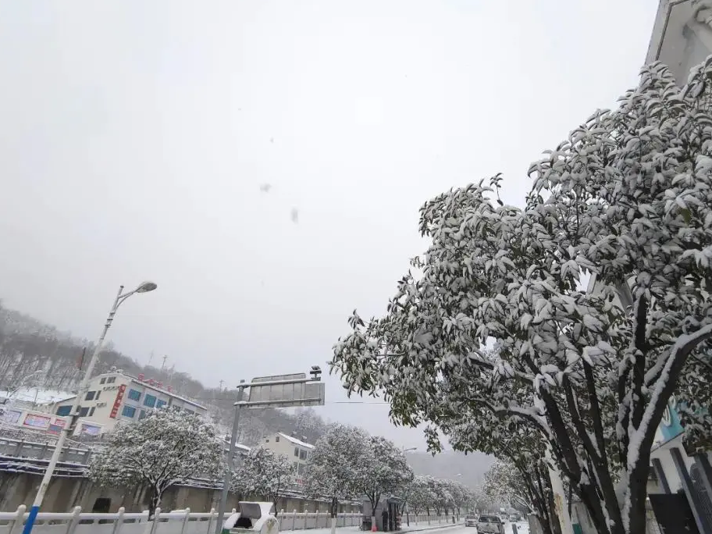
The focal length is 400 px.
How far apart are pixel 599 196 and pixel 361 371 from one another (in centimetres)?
508

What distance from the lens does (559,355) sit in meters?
5.06

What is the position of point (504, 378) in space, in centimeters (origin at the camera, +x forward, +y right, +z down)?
(626, 233, 175)

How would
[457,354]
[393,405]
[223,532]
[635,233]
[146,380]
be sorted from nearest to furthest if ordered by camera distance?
[635,233] < [457,354] < [393,405] < [223,532] < [146,380]

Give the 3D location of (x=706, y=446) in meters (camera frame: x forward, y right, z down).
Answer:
(7.18, 6.31, 3.25)

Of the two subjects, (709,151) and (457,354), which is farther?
(457,354)

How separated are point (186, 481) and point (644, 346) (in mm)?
30759

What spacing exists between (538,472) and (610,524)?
13333mm

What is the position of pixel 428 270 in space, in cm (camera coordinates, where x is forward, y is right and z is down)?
(682, 124, 7)

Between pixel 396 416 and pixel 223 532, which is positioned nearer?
pixel 396 416

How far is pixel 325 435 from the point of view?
140ft

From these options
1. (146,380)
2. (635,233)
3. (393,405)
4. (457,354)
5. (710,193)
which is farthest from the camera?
(146,380)

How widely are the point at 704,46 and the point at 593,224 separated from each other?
803 centimetres

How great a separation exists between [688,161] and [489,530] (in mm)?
39229

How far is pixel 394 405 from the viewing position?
28.9 feet

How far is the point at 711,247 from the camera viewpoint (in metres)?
4.35

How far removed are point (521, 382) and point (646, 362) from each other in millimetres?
2264

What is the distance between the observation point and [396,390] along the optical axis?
8.33m

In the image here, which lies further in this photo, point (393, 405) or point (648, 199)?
point (393, 405)

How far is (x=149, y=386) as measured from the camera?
69081 millimetres

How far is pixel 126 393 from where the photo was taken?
64.9 m

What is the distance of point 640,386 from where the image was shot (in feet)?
19.4

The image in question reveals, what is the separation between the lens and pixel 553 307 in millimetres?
4873
